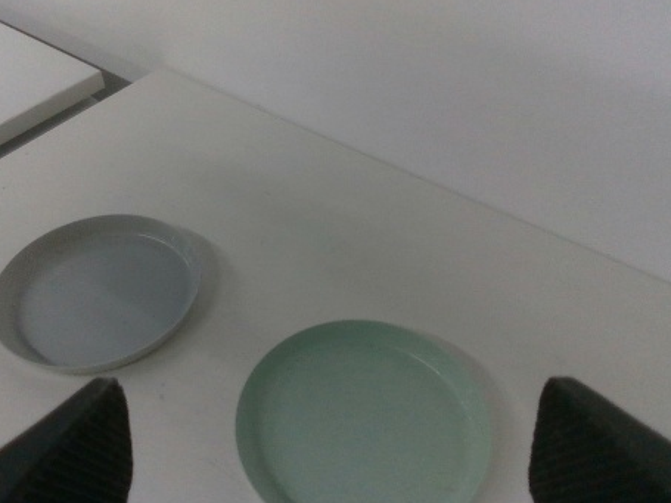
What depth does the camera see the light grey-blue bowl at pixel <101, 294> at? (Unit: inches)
23.7 in

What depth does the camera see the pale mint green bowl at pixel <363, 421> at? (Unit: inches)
20.4 in

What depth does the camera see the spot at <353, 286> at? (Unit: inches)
24.1 in

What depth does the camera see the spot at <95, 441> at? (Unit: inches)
3.9 in

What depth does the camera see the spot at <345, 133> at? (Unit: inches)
30.3 in

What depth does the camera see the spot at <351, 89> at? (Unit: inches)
28.6 in

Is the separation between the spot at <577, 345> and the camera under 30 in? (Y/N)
Y

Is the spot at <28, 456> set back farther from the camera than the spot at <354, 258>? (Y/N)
N

